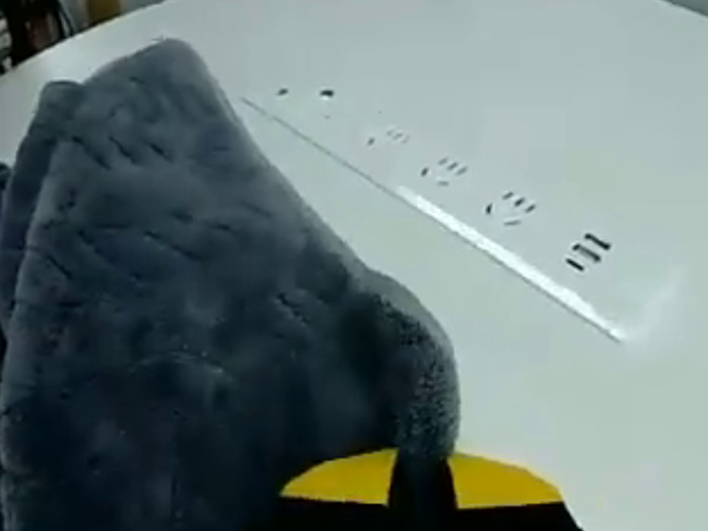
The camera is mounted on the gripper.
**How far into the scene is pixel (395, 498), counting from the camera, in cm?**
9.2 centimetres

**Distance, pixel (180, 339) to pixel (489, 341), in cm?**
10.7 centimetres

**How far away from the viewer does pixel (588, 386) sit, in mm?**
150 millimetres

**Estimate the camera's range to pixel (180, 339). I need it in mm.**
138 millimetres

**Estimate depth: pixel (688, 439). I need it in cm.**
12.8 centimetres

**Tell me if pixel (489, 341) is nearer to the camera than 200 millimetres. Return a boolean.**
true

